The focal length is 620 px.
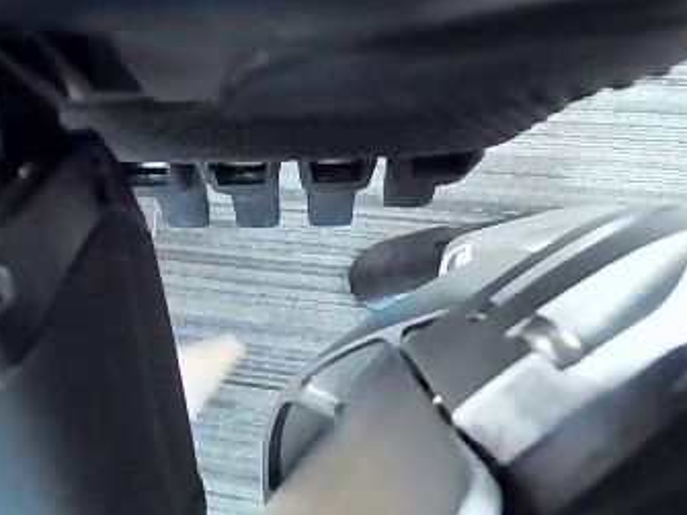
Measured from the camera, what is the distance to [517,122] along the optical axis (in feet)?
0.26

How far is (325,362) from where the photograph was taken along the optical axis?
176mm

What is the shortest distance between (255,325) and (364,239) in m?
0.14

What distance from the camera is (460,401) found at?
8.1cm

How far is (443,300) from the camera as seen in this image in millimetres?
151

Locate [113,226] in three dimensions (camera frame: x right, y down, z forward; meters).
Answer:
(-0.022, -0.003, 0.058)

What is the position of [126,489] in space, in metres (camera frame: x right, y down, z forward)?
(-0.021, 0.023, 0.058)

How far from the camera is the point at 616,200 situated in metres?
0.61

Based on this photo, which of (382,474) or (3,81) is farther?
(382,474)

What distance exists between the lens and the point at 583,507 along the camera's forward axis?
0.07m

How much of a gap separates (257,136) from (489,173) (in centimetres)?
57.0

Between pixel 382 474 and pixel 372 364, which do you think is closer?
pixel 382 474

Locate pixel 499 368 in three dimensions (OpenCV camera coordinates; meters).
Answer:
(0.020, 0.015, 0.083)

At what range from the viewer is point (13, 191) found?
0.159 feet

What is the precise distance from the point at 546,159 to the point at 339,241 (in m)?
0.20

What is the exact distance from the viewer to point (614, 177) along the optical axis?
0.61 metres

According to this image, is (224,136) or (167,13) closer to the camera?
(167,13)

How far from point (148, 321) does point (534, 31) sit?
0.04 m

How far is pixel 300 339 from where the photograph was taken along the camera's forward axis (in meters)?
0.63

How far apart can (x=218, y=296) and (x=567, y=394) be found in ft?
1.92

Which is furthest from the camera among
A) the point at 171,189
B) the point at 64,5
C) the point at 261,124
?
the point at 171,189

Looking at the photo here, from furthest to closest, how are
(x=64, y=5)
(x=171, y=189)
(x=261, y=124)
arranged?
(x=171, y=189) → (x=261, y=124) → (x=64, y=5)

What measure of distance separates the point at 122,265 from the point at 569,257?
65 millimetres
